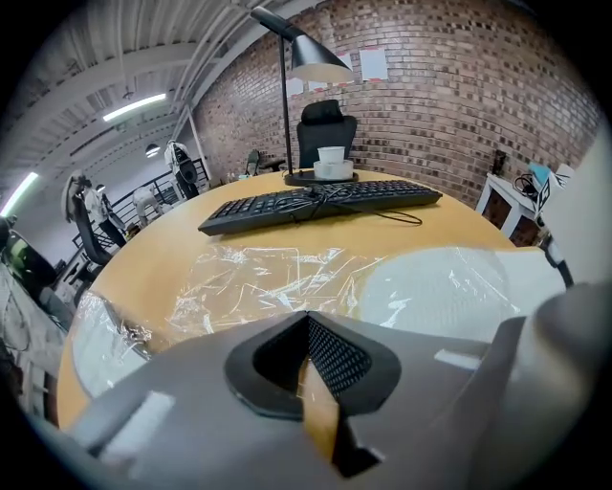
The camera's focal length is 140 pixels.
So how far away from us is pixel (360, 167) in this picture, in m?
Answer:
About 1.308m.
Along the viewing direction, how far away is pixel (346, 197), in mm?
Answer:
221mm from the camera.
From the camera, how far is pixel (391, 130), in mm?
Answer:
931mm or so.
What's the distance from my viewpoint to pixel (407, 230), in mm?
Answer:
Roughly 187mm.
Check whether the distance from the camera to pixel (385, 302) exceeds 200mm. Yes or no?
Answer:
No.
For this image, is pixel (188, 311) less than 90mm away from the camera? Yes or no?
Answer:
No.
